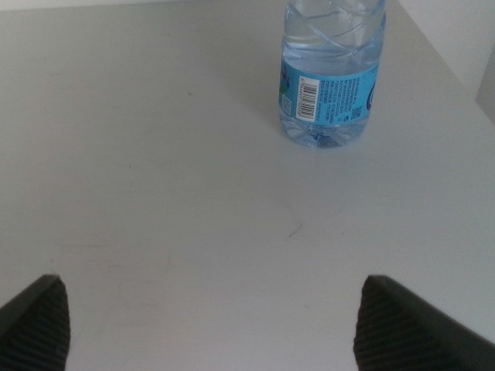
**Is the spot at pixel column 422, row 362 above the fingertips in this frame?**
no

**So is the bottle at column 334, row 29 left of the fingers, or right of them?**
right

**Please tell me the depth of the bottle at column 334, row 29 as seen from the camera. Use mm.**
299mm

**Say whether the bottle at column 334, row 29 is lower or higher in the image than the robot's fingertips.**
higher

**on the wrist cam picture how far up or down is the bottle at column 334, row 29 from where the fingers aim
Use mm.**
56mm up

